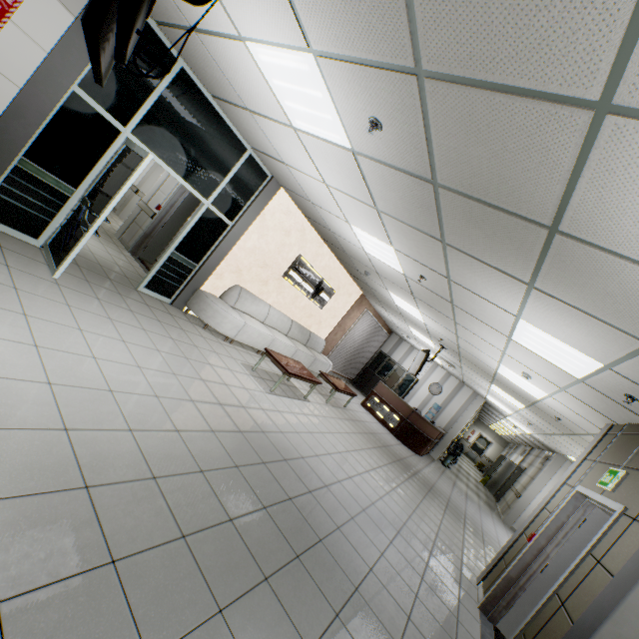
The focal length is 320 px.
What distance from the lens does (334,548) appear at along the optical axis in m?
3.26

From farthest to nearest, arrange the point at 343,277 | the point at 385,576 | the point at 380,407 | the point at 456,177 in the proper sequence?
1. the point at 380,407
2. the point at 343,277
3. the point at 385,576
4. the point at 456,177

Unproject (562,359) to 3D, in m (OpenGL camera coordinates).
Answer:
(3.18, -0.53, -4.18)

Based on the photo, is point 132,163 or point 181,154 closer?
point 132,163

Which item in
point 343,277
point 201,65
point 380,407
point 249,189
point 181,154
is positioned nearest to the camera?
point 201,65

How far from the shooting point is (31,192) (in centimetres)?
414

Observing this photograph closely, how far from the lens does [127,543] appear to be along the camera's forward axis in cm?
189

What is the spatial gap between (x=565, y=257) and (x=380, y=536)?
153 inches

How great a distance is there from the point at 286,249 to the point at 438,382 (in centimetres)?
1018

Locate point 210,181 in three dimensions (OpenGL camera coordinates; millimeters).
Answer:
(-1930, 2441, -5641)

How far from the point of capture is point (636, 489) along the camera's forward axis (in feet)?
10.4

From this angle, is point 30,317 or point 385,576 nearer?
point 30,317

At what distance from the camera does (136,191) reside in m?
10.7

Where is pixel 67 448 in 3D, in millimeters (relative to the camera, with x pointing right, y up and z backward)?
(-1691, -867, -2143)

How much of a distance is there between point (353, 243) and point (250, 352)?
346cm

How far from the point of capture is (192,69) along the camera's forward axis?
14.7 feet

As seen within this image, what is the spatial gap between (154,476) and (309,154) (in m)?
3.98

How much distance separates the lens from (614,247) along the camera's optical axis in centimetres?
205

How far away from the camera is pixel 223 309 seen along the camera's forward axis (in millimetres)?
6520

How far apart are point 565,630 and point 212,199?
6.95 m

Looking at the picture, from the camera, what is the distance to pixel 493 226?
274 centimetres

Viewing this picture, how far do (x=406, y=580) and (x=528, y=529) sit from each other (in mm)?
2493

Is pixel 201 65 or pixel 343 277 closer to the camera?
pixel 201 65
